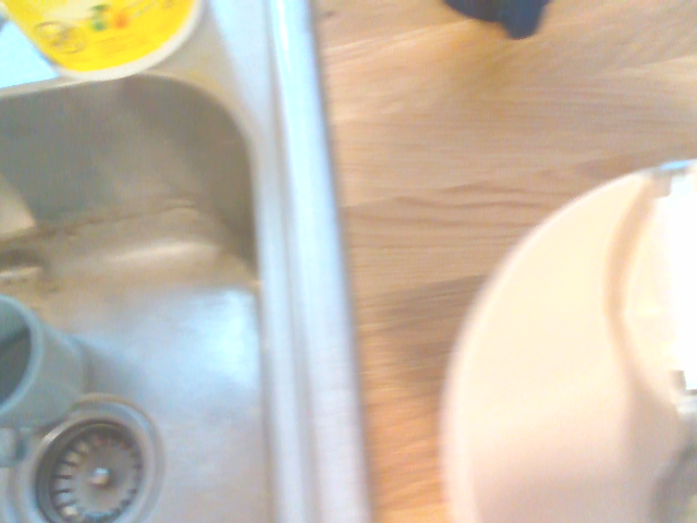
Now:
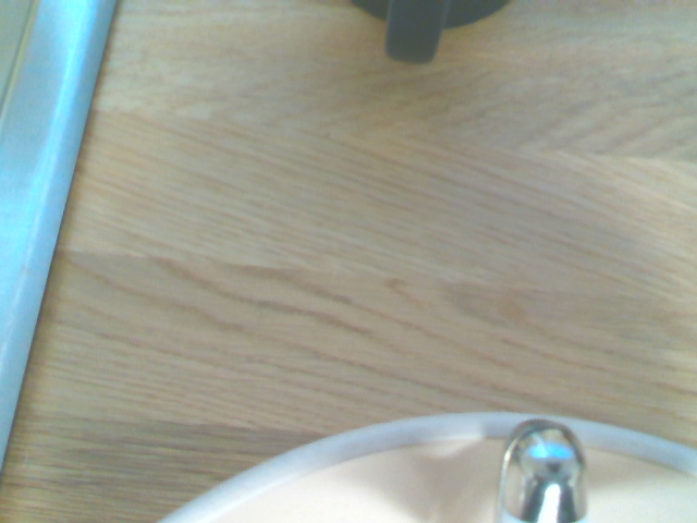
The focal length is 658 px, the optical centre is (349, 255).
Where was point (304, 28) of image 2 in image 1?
[438, 41]
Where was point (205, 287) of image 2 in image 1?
[431, 205]
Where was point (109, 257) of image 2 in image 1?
[369, 204]
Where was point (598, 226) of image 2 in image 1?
[664, 105]
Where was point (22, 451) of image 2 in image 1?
[360, 318]
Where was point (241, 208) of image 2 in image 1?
[436, 156]
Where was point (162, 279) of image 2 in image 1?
[404, 207]
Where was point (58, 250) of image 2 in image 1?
[339, 207]
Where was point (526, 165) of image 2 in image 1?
[606, 82]
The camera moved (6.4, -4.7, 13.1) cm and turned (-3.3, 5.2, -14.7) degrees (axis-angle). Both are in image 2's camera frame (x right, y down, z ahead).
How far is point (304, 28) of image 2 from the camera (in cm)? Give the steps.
Same point in image 1: (438, 41)
Lens distortion: small
Without the rotation = (438, 41) rotated by (3.3, -5.2, 14.7) degrees = (436, 24)
Shift in x = 436 - 304 = 132 px
Pixels from centre = 436 - 349 = 87 px
Depth = (focal length × move right - pixels from centre × move ahead) / shift = (658 × 6.4 - 87 × 13.1) / 132 = (4211.2 - 1139.7) / 132 = 3071.5 / 132 = 23.3 cm
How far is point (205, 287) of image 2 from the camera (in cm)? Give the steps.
Same point in image 1: (431, 205)
Lens distortion: small
Without the rotation = (431, 205) rotated by (3.3, -5.2, 14.7) degrees = (387, 182)
Shift in x = 387 - 205 = 182 px
Pixels from centre = 387 - 349 = 38 px
Depth = (focal length × move right - pixels from centre × move ahead) / shift = (658 × 6.4 - 38 × 13.1) / 182 = (4211.2 - 497.8) / 182 = 3713.4 / 182 = 20.4 cm
